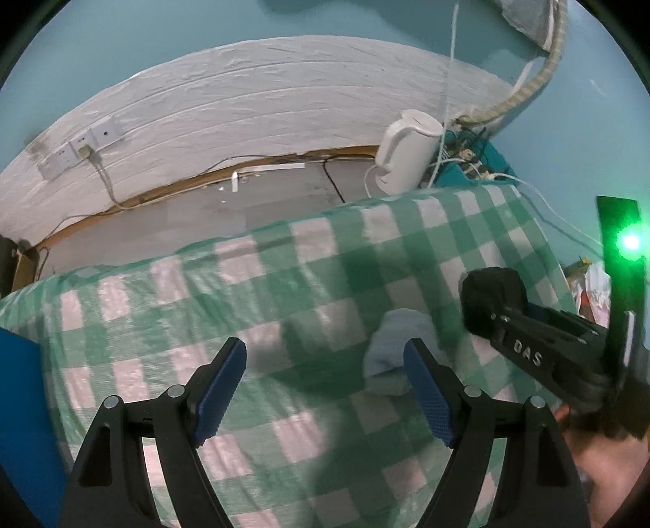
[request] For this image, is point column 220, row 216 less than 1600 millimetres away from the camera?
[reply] Yes.
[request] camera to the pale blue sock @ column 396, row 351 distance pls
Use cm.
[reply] 14.5 centimetres.
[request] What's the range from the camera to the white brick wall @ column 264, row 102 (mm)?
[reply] 518 millimetres.
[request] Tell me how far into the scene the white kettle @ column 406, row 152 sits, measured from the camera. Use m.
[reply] 0.579 metres.
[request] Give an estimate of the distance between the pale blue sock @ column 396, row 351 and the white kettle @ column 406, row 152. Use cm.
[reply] 59.5 centimetres.
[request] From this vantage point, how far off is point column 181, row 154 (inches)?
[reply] 22.3 inches.
